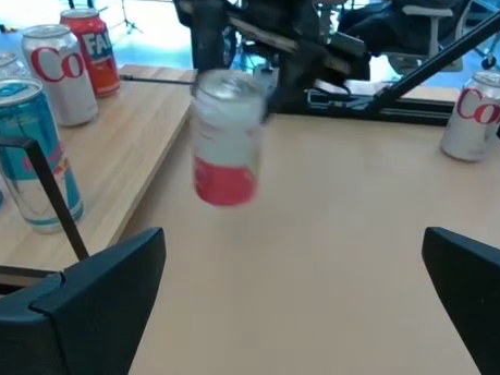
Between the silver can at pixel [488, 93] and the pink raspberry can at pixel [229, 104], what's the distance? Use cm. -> approx 39.6 cm
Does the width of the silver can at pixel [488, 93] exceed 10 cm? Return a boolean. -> False
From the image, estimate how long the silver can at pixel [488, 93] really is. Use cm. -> Maybe 12.7 cm.
